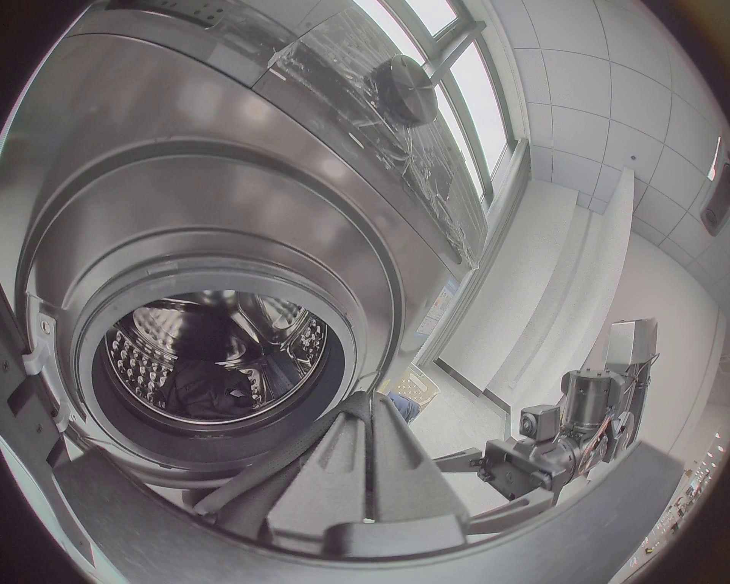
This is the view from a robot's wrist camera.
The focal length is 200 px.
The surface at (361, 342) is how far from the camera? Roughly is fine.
0.24 m

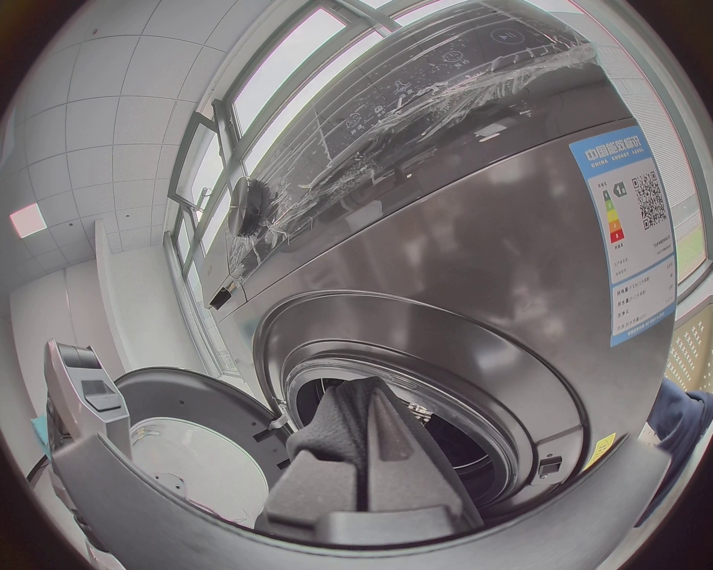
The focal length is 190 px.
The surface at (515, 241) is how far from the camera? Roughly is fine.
0.07 m

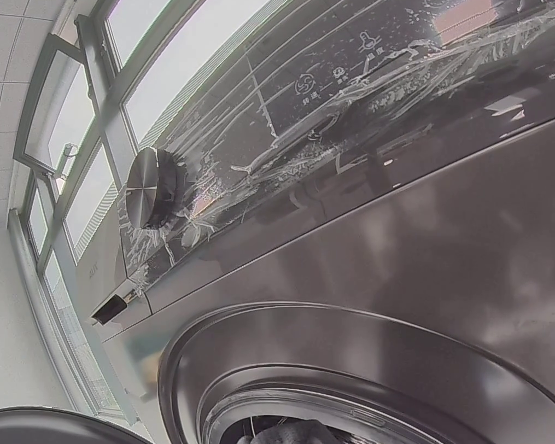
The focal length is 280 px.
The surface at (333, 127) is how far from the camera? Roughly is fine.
0.12 m

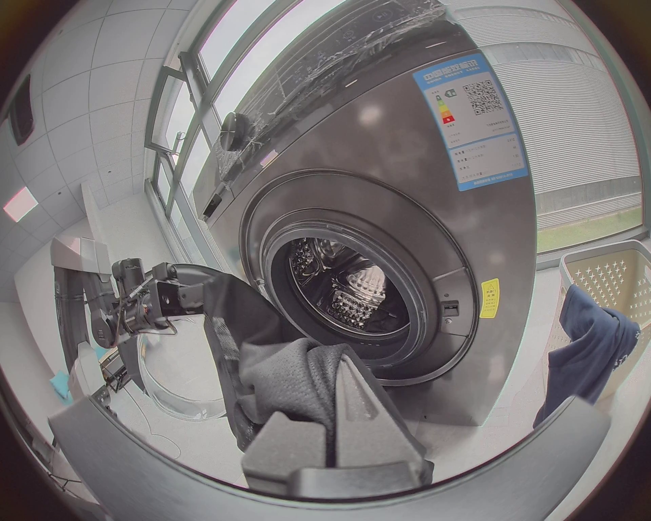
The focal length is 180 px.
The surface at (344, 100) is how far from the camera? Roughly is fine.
0.13 m

